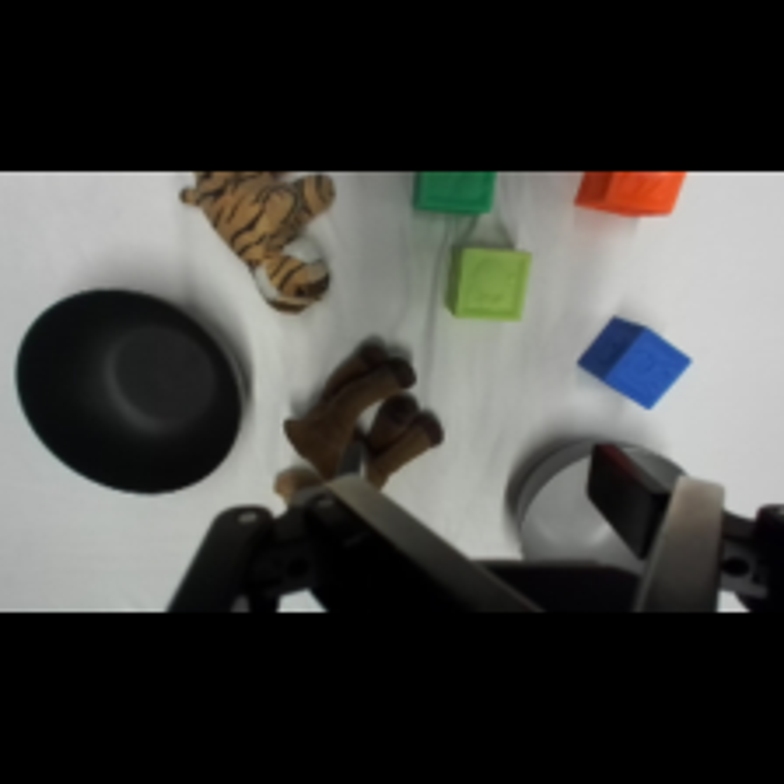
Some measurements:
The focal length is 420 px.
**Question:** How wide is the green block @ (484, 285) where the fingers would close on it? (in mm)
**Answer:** Approx. 63 mm

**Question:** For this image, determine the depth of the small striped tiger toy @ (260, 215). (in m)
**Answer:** Approx. 0.306 m

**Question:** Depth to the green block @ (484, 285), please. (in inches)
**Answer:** Approx. 13.6 in

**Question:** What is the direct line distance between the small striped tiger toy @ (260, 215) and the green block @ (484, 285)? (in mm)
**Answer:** Approx. 179 mm

